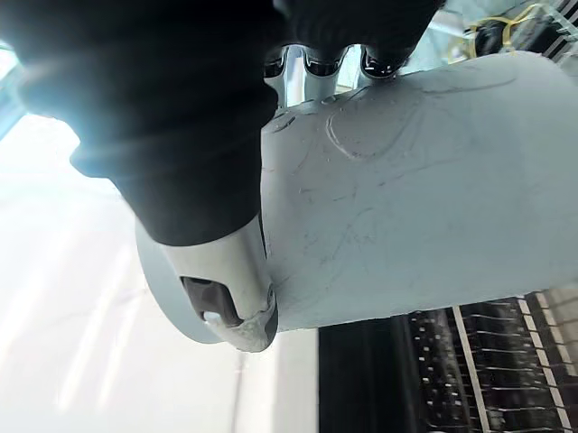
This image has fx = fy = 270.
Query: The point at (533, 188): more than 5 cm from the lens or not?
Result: Yes.
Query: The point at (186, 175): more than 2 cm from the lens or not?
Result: Yes.
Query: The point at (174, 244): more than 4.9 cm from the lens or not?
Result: Yes.
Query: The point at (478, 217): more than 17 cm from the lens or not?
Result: No.
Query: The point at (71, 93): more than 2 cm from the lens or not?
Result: Yes.
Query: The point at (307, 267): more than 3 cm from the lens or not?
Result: Yes.
